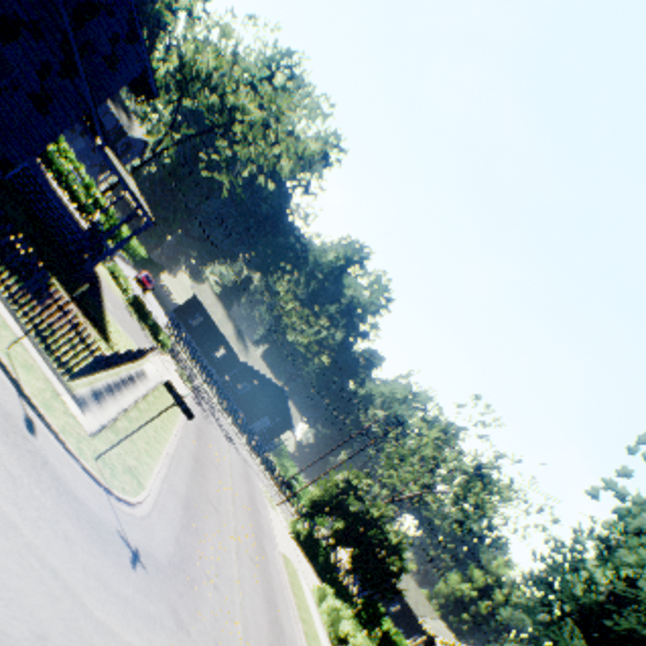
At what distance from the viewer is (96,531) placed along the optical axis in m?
10.9

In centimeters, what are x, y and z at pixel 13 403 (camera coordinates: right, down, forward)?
(-586, 148, 1141)

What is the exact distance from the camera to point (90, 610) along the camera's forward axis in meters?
8.62

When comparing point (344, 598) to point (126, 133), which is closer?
point (344, 598)

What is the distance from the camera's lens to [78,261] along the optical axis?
31880 mm

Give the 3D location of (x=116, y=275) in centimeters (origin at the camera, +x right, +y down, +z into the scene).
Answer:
(-1491, -333, 4597)

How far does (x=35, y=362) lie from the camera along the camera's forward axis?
555 inches

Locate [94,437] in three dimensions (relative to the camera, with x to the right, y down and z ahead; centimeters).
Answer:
(-545, 271, 1457)

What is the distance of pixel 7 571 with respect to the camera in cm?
720

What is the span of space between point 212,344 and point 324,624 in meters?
51.7

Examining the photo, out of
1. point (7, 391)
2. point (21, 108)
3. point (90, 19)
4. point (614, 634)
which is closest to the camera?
point (7, 391)

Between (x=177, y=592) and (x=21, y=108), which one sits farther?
(x=21, y=108)

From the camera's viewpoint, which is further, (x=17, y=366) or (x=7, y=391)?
(x=17, y=366)

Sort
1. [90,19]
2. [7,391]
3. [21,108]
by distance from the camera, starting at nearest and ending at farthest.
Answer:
1. [7,391]
2. [21,108]
3. [90,19]

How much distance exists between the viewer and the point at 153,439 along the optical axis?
21051mm

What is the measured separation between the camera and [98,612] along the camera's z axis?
8.82 meters

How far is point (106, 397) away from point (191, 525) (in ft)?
15.3

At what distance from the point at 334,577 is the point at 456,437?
20697mm

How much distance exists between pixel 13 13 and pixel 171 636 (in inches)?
772

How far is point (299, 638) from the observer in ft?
75.3

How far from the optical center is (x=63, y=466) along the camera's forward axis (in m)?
11.6

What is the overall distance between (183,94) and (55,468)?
54198 millimetres

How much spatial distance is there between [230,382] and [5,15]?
5600 cm
